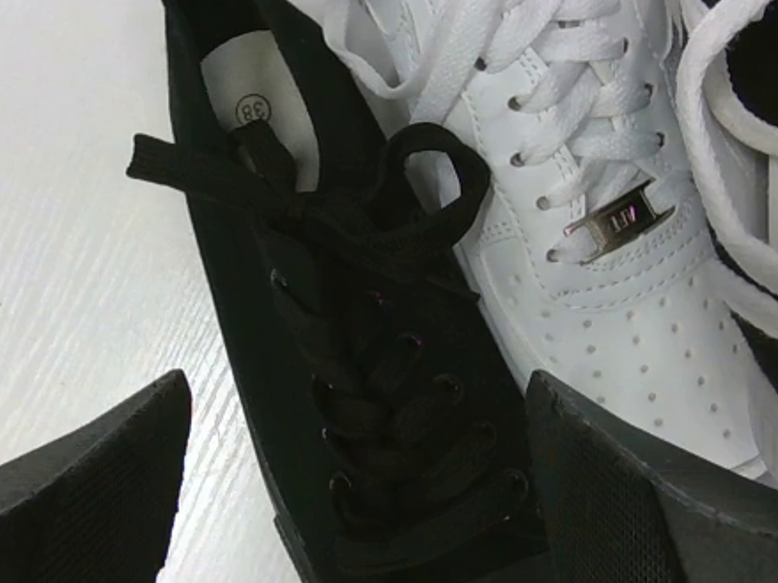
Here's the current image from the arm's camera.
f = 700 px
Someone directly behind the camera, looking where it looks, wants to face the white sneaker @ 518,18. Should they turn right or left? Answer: right
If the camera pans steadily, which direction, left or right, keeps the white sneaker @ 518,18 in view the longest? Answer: right
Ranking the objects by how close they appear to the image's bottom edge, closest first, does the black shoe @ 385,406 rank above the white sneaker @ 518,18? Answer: yes
